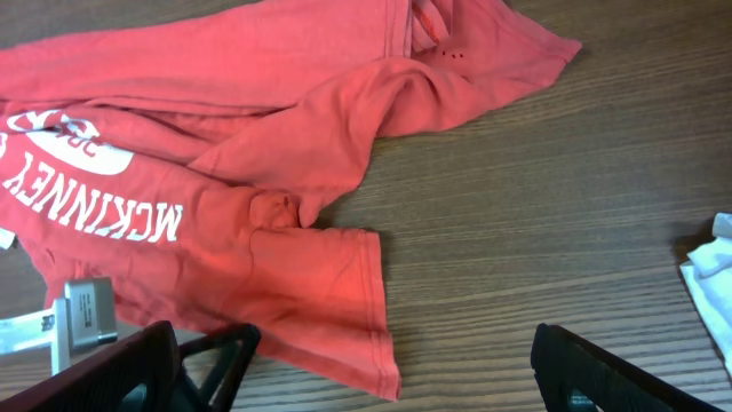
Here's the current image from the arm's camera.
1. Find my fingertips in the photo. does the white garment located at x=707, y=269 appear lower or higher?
In the photo, the white garment located at x=707, y=269 appears higher than the fingertips.
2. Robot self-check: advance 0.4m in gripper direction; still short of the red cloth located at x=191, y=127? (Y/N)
N.
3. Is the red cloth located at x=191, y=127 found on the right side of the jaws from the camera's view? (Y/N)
N.
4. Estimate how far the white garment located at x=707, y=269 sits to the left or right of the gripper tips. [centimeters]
Something like 22.8cm right.
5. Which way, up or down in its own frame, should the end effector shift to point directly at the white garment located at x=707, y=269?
Move down.
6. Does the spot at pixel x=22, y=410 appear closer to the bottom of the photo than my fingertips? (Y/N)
Y.
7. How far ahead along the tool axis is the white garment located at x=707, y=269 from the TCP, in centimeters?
It's 13.4cm.
